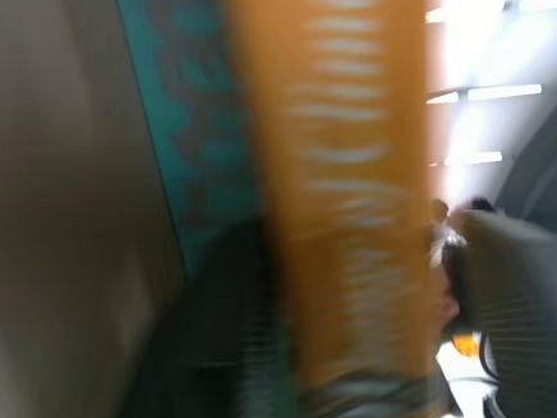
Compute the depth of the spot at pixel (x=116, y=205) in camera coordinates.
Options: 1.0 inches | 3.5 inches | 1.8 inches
3.5 inches
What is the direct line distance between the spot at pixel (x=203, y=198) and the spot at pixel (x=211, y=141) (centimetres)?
1.3 centimetres
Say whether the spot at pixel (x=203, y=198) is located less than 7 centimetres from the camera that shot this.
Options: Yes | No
No
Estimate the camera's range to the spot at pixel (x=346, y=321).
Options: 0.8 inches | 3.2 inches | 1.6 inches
3.2 inches
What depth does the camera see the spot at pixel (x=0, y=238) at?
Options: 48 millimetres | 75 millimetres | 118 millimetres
75 millimetres
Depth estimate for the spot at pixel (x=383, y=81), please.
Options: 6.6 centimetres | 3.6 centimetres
6.6 centimetres
